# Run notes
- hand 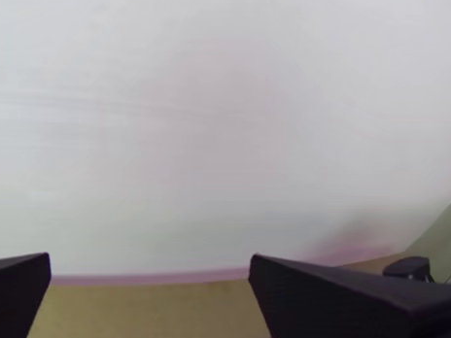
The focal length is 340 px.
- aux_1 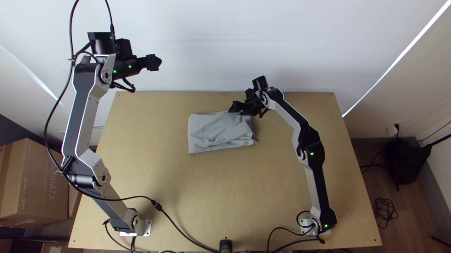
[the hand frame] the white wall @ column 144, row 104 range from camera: 27.8 cm
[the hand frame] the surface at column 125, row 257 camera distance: 43.0 cm
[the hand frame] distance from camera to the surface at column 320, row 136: 40.0 cm
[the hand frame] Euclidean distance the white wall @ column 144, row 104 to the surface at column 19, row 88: 10.6 cm
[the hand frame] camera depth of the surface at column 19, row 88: 21.9 cm
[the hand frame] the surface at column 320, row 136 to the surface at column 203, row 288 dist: 29.3 cm
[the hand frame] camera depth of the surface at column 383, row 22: 30.8 cm
